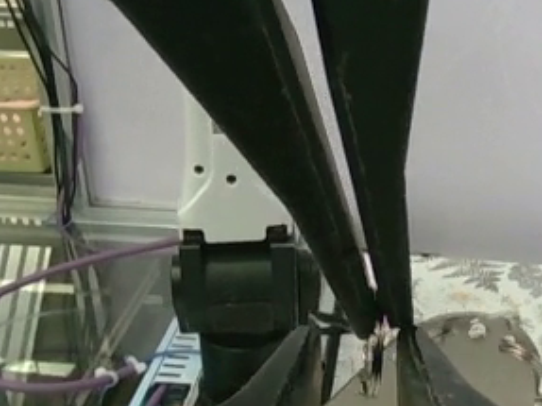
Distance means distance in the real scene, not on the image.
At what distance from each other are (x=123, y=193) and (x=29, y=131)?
0.14 m

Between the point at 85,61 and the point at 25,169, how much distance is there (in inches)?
7.73

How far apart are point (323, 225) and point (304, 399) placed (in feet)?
0.10

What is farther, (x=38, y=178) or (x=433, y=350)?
(x=38, y=178)

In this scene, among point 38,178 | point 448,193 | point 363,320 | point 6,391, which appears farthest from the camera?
point 38,178

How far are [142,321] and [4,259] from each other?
7.31 inches

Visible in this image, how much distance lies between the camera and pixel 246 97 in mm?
108

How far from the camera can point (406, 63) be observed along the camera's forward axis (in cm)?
10.6

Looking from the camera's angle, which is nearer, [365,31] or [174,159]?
[365,31]

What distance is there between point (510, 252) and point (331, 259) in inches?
26.88

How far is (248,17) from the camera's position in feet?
0.32

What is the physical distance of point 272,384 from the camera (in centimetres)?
10.9

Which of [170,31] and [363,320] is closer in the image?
[170,31]

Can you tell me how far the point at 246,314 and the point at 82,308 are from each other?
25.9cm

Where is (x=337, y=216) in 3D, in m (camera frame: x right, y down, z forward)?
(0.011, 0.002, 0.126)

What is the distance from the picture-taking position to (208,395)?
1.661ft

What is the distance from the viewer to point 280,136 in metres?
0.11

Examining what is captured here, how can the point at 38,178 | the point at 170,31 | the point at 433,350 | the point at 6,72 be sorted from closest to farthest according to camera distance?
1. the point at 170,31
2. the point at 433,350
3. the point at 38,178
4. the point at 6,72

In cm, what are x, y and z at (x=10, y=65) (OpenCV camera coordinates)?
(-36.3, -19.3, 110.5)

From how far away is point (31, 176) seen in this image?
0.90 metres

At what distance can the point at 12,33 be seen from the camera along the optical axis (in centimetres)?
132.0

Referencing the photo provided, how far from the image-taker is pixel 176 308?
1.438ft

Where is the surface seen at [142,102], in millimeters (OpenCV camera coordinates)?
(-128, -100, 777)
